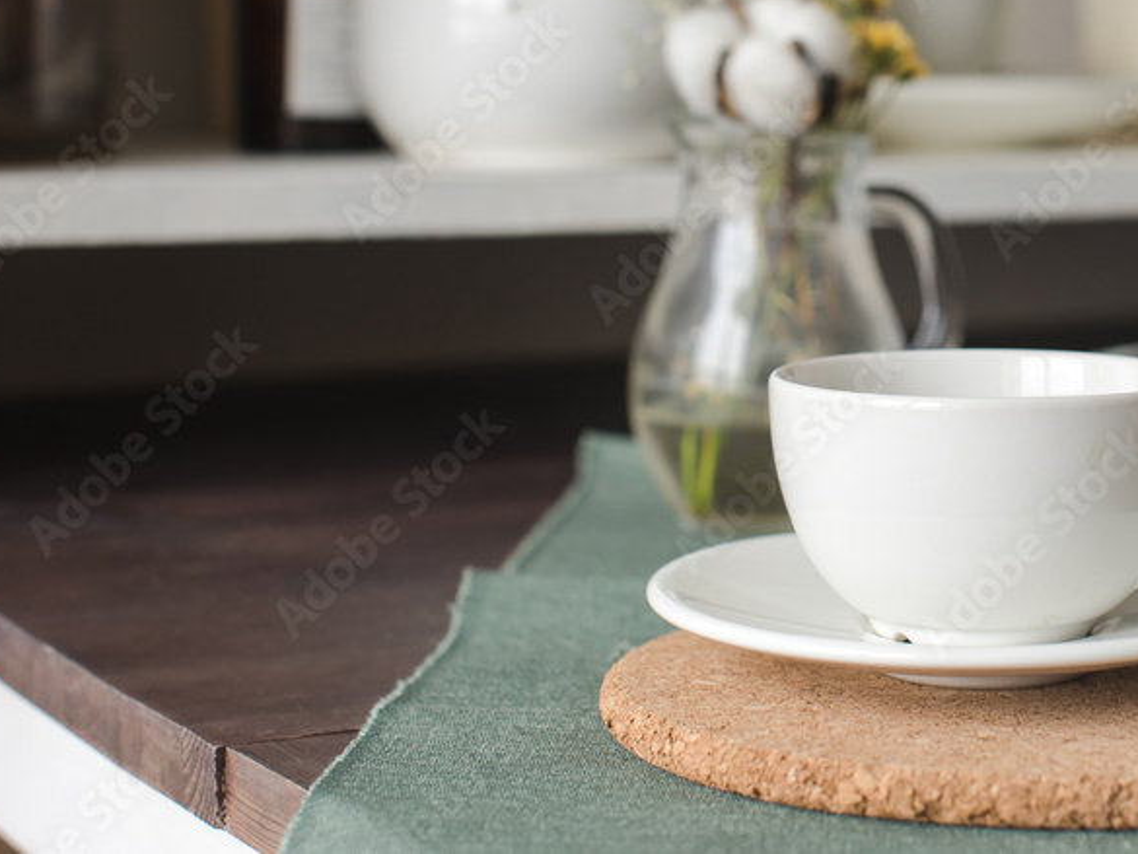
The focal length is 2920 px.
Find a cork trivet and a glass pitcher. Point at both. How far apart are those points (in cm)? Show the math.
Cork trivet: pixel (1059, 736), depth ≈ 62.4 cm
Glass pitcher: pixel (767, 306), depth ≈ 86.2 cm
Gap in the image plane ≈ 11.0 cm
Depth gap = 86.2 - 62.4 = 23.8 cm
Distance = √(gap in the image plane² + depth gap²) = √(11.0² + 23.8²) = 26.2 cm
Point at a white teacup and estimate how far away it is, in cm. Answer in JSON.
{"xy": [1006, 483], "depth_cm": 63.3}
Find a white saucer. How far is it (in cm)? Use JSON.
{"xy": [839, 635], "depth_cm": 65.9}
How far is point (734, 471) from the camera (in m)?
0.862
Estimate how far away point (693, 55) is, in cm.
88.8
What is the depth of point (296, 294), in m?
1.455
